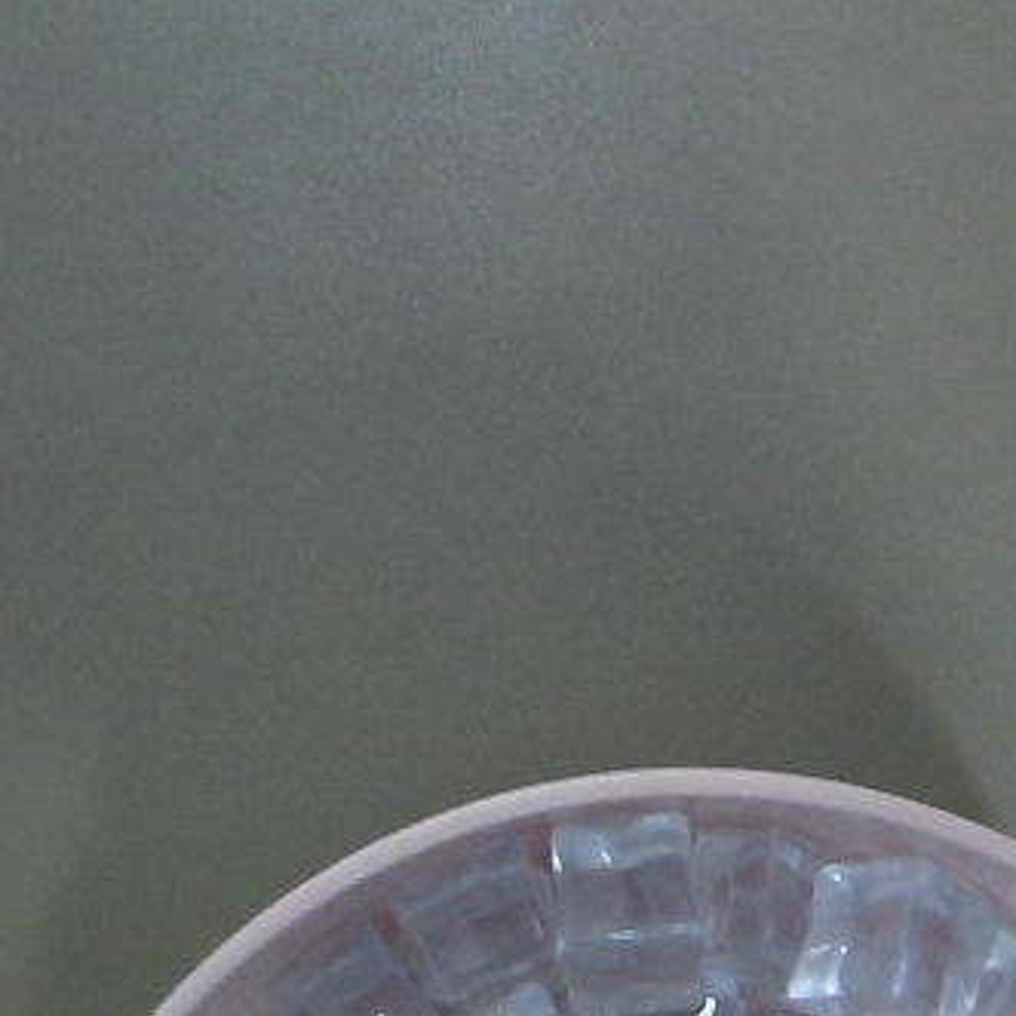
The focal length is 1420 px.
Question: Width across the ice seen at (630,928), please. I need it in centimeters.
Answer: 2.1 cm

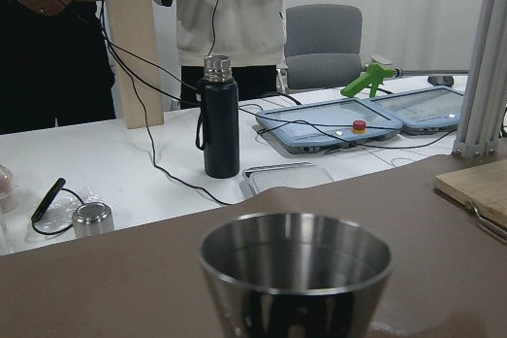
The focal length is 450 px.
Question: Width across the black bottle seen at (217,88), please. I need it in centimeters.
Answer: 6.8 cm

